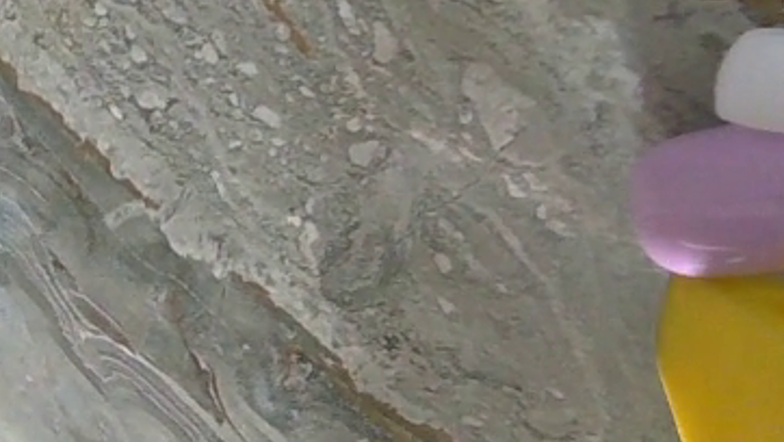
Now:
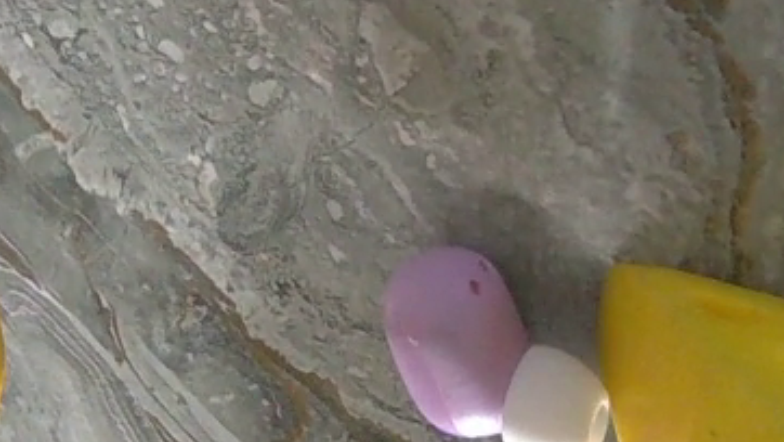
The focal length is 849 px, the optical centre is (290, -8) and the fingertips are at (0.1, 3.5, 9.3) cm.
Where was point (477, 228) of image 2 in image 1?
[592, 274]
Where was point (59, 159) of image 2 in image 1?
[152, 225]
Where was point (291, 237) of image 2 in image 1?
[398, 291]
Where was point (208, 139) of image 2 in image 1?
[309, 200]
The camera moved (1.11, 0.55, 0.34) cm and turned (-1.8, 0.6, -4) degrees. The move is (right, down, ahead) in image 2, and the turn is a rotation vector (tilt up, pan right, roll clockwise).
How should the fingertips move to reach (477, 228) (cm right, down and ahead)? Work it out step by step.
Same point in image 1: (592, 274)
Lens distortion: small
Without the rotation = (592, 274) rotated by (1.8, -0.6, 4) degrees = (560, 263)
Parallax in x = 560 - 477 = 83 px
Pixels from centre = 560 - 290 = 270 px
Depth = (focal length · move right - pixels from centre · move ahead) / parallax = (849 · 1.11 - 270 · 0.34) / 83 = (942.39 - 91.8) / 83 = 850.59 / 83 = 10.2 cm
Right of the camera = (x - centre x) · depth / focal length = (477 - 290) · 10.2 / 849 = 2.2 cm
Down from the camera = (y - centre y) · depth / focal length = (228 - (-8)) · 10.2 / 849 = 2.8 cm
Offset = (right, down, depth) - fingertips = (2.2, 2.8, 10.2) - (0.1, 3.5, 9.3) = (2.1, -0.7, 0.9) cm
Is that point where the fingertips would close? maybe
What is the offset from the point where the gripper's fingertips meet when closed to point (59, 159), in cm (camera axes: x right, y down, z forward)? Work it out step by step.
Same point in image 1: (152, 225)
Lens distortion: small
Without the rotation = (152, 225) rotated by (1.8, -0.6, 4) degrees = (129, 187)
Parallax in x = 129 - 59 = 70 px
Pixels from centre = 129 - 290 = -161 px
Depth = (focal length · move right - pixels from centre · move ahead) / parallax = (849 · 1.11 - (-161) · 0.34) / 70 = (942.39 - (-54.74)) / 70 = 997.13 / 70 = 14.2 cm
Right of the camera = (x - centre x) · depth / focal length = (59 - 290) · 14.2 / 849 = -3.9 cm
Down from the camera = (y - centre y) · depth / focal length = (159 - (-8)) · 14.2 / 849 = 2.8 cm
Offset = (right, down, depth) - fingertips = (-3.9, 2.8, 14.2) - (0.1, 3.5, 9.3) = (-4.0, -0.7, 4.9) cm
Is that point where the fingertips would close? no
